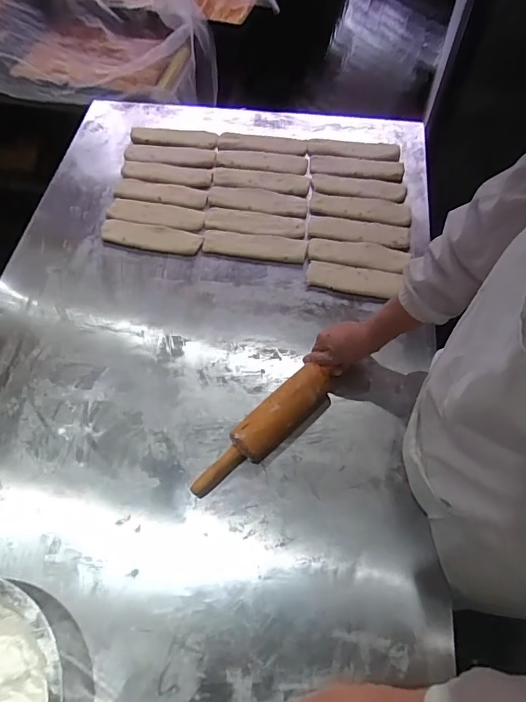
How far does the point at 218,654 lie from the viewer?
54.9 centimetres

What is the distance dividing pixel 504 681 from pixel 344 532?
0.791 ft

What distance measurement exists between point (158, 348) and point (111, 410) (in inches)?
5.06

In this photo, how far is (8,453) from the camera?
666 millimetres

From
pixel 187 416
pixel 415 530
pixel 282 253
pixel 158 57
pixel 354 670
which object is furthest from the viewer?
pixel 158 57

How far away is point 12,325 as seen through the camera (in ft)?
2.593

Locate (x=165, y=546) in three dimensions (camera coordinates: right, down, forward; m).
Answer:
(-0.134, 0.267, 0.604)

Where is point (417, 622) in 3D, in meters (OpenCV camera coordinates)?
(0.195, 0.343, 0.559)

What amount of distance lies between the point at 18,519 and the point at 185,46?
3.866 ft

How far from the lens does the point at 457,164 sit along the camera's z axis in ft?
4.073

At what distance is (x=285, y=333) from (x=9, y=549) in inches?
20.46

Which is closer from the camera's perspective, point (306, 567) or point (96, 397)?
point (306, 567)

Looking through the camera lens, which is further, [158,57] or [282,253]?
[158,57]

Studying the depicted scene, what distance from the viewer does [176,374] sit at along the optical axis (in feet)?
2.430

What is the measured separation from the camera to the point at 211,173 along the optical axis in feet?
3.132

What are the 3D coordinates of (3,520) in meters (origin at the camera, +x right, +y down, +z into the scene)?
(-0.367, 0.240, 0.625)

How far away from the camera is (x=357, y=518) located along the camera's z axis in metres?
0.622

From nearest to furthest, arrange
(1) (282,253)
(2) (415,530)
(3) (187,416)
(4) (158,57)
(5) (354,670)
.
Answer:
(5) (354,670) → (2) (415,530) → (3) (187,416) → (1) (282,253) → (4) (158,57)

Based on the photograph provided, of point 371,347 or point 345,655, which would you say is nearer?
point 345,655

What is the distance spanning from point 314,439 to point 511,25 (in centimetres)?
96.1

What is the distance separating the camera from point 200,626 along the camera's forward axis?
1.847ft

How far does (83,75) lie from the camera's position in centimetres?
117.6

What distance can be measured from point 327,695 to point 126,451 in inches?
15.82
